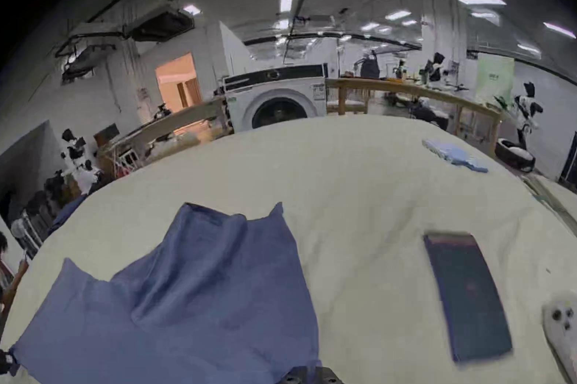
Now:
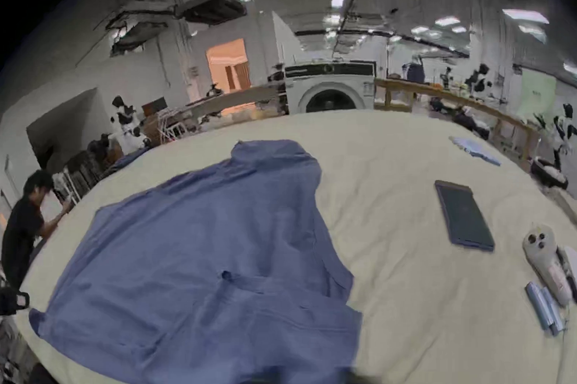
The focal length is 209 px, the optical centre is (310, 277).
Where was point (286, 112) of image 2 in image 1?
[232, 129]
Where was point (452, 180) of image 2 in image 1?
[448, 227]
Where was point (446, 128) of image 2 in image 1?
[414, 129]
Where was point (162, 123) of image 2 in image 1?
[114, 152]
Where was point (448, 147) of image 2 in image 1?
[425, 158]
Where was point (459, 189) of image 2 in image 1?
[460, 243]
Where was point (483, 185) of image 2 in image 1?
[484, 222]
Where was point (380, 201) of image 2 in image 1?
[346, 306]
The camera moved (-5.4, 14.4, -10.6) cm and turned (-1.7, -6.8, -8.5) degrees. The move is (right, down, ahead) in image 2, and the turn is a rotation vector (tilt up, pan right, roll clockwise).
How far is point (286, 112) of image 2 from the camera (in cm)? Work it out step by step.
Match in image 1: (232, 129)
Lens distortion: too large to triangulate
Depth by eye ≈ 136.5 cm
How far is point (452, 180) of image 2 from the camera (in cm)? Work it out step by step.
Match in image 1: (448, 227)
Lens distortion: too large to triangulate
Depth by eye ≈ 33.0 cm
